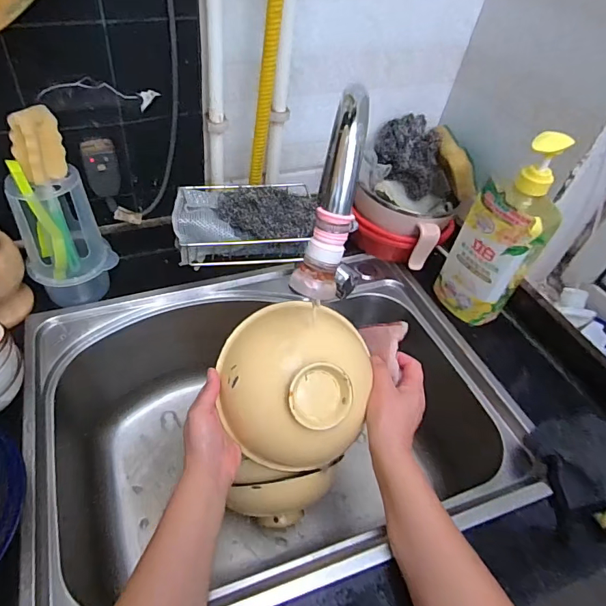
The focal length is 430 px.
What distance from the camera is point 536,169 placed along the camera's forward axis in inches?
21.37

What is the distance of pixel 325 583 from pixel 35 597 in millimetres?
266

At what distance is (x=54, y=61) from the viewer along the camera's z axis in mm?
463

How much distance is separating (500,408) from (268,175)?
18.01 inches

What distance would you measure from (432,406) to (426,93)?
0.493 meters

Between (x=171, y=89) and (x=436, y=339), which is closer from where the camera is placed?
(x=171, y=89)

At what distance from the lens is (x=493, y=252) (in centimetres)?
58.7

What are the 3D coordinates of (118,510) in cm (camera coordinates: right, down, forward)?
(-25.9, 28.8, 57.9)

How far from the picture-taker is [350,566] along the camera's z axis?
0.438 metres

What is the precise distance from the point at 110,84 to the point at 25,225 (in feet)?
0.667

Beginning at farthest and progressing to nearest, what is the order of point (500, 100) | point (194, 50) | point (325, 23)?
point (500, 100), point (325, 23), point (194, 50)

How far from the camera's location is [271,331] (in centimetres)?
47.4

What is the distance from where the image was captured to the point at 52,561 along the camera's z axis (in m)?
0.394

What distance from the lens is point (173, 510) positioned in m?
0.389

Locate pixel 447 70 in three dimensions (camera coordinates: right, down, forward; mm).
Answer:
(219, -363, 704)

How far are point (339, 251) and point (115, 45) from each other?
382 millimetres

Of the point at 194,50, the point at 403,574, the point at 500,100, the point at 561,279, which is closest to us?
the point at 403,574

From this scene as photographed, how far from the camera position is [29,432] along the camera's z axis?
1.505ft

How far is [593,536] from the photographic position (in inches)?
19.58

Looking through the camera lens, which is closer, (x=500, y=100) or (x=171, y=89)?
(x=171, y=89)

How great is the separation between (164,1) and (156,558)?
571 millimetres

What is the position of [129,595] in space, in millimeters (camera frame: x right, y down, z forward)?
(-143, 237, 341)

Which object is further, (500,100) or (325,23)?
(500,100)
